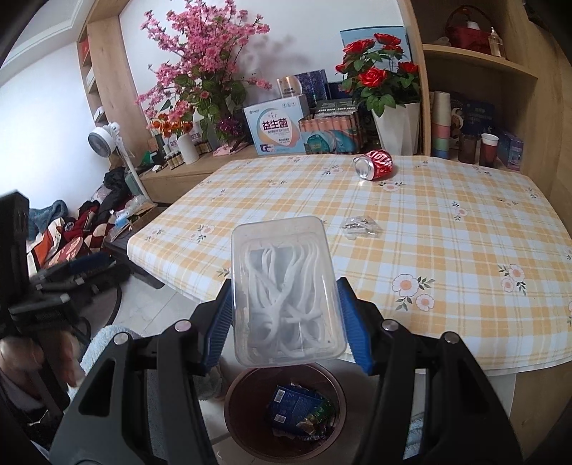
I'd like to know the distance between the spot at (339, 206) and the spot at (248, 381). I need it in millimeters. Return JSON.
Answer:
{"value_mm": 453}
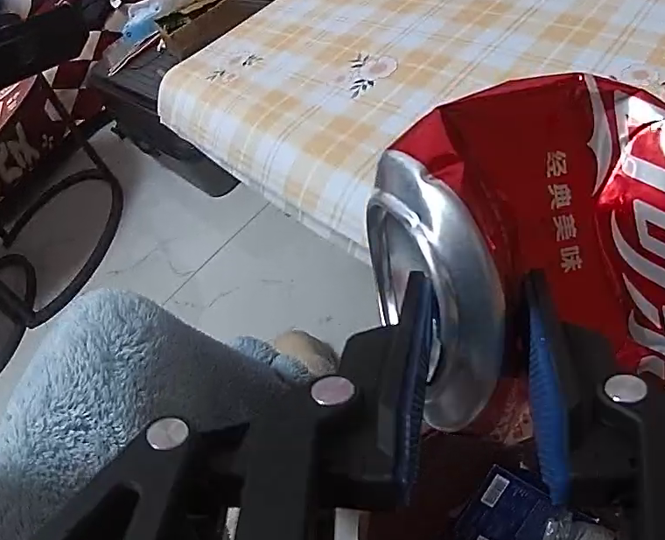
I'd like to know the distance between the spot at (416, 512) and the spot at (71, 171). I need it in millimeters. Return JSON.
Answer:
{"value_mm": 1619}
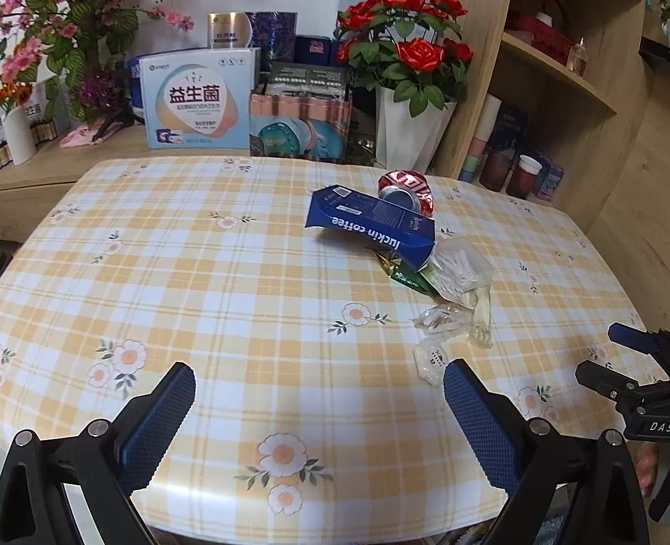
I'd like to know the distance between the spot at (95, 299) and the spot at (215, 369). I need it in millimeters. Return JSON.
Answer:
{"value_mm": 178}
